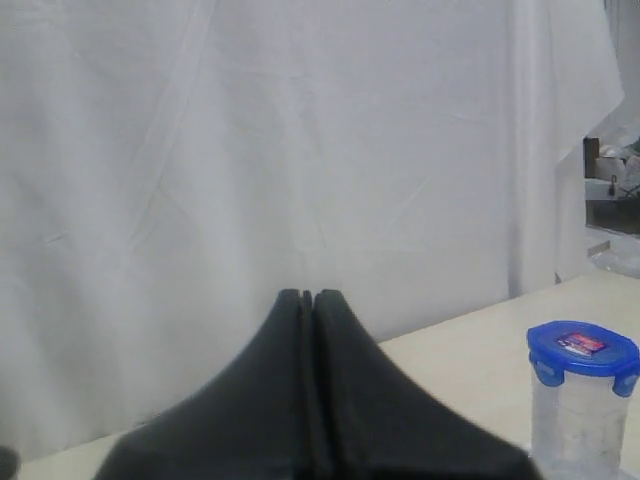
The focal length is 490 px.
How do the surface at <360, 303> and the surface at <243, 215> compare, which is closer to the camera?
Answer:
surface at <243, 215>
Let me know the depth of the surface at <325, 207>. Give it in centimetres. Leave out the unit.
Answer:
75.3
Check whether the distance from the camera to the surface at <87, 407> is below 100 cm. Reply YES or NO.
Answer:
YES
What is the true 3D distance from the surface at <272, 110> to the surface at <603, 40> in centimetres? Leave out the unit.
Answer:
67.6
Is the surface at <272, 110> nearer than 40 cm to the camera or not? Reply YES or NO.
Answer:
NO
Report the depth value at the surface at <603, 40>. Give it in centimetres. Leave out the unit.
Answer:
93.6
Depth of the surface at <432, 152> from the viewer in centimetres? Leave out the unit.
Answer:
84.3
